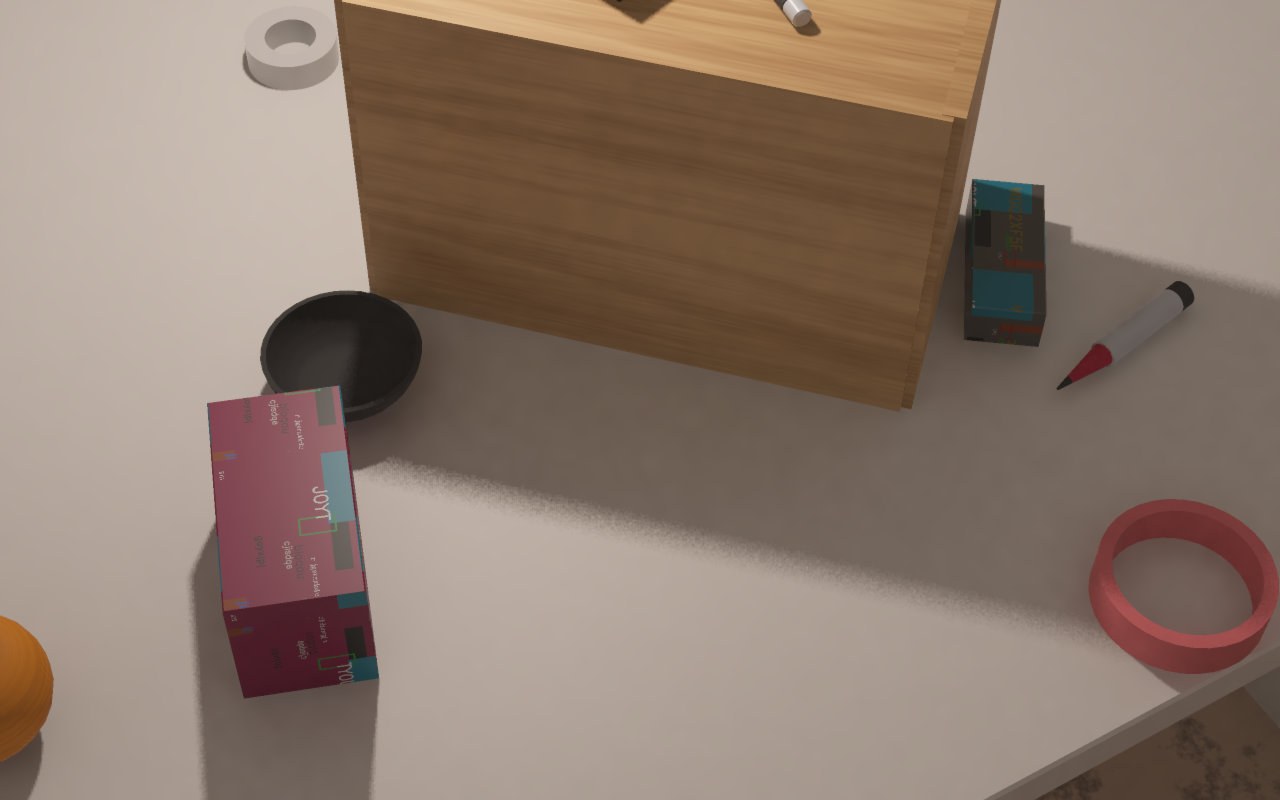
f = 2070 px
Q1. What's the depth of the marker at <1133, 331> in this frame? In mm, please. Number only.
A1. 1159

Q2. Depth check: is the box at <290, 542> in front of the bowl at <344, 350> from the camera's point of view?
A2. yes

Q3. How far back from the lens is the surface at <804, 383>? In mm, please. Number only.
A3. 1143

Q4. I want the one farther from the camera, the surface at <171, 791> or the surface at <1019, 243>.
A4. surface at <1019, 243>

Q5. Checking: how far is the box at <290, 542> from the marker at <1133, 331>? In mm, please. Number only.
A5. 487

Q6. distance camera the surface at <736, 579>
In mm, please. Number only.
A6. 1067

Q7. In three-dimensional space, how far apart are the surface at <736, 579> and the surface at <403, 184>? In mm, please. Number only.
A7. 275

